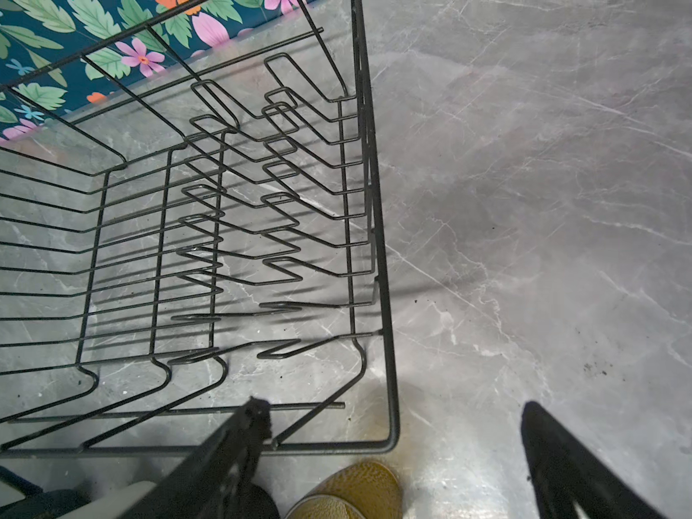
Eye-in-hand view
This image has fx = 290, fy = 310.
Say whether the point at <621, 330> sits closer to the lens than the point at <203, 334> does. (yes/no) -> yes
Say whether the point at <334, 188> sits closer to the lens than the point at <356, 381> does. (yes/no) -> no
Say whether the point at <117, 111> sits closer to the lens than the point at <117, 504> does. (yes/no) -> no
How much distance lies between the point at <334, 188> and the point at <612, 343>, point to point (inches)? -> 10.6
the depth at the point at <612, 343> (inches)? -> 7.5
Could you tell me how far apart the point at <117, 504> and the point at <356, 381> really are (inches)? -> 9.3
